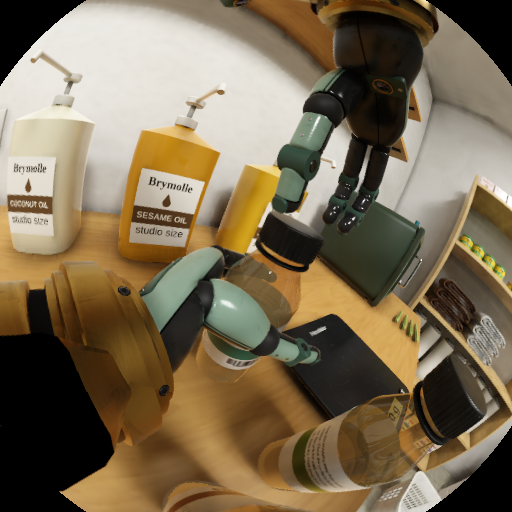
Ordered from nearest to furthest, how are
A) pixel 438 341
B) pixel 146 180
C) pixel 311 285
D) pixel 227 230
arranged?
pixel 146 180, pixel 227 230, pixel 311 285, pixel 438 341

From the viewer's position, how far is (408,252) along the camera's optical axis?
378 millimetres

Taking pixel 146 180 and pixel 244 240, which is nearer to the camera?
pixel 146 180

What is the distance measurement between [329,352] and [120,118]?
1.722ft

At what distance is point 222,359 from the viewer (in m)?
0.12

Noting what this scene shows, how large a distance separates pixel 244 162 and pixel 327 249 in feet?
1.24

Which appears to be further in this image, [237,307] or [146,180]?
[146,180]

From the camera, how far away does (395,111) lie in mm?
58

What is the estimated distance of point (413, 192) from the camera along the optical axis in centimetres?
103.0

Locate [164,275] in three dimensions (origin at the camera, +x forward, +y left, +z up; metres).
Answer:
(0.072, 0.039, -0.008)

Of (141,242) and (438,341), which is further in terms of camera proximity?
(438,341)

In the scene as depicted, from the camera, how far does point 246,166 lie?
326mm

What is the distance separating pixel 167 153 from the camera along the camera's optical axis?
0.577ft

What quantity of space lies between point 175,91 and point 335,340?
0.53m

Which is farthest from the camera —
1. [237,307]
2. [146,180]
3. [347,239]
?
[347,239]

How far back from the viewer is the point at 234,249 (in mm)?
343

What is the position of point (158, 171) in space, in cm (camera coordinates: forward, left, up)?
(18.2, 11.5, 10.0)

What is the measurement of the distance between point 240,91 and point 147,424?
0.49 metres

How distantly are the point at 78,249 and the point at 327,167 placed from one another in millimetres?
701

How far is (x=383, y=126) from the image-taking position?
74 millimetres

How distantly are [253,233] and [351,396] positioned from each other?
0.29 meters

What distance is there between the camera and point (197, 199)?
0.758ft

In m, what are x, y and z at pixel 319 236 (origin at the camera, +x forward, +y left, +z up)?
(0.103, -0.037, 0.011)
